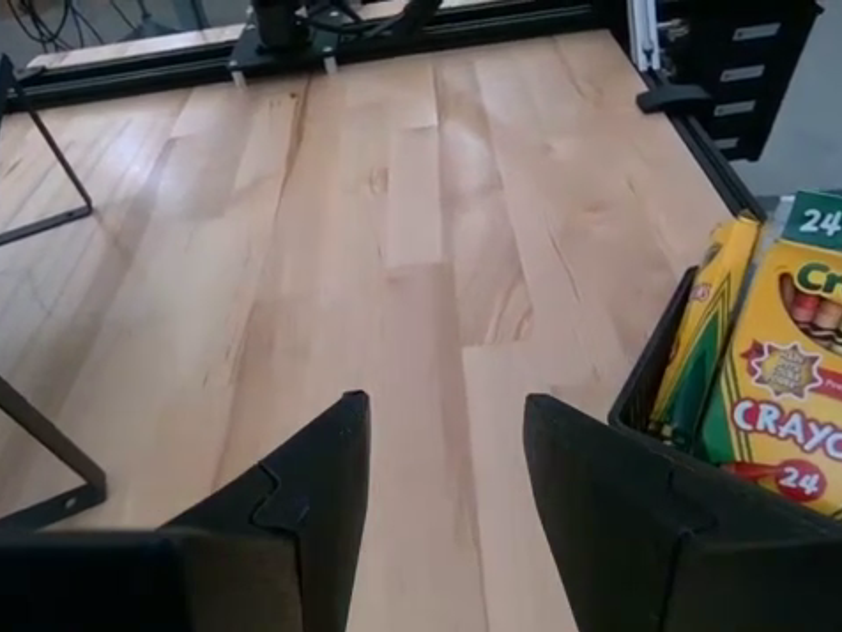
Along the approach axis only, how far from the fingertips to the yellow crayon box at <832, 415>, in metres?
approx. 0.081 metres
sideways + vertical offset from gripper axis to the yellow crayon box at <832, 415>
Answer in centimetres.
14.2 centimetres to the right, 4.3 centimetres down
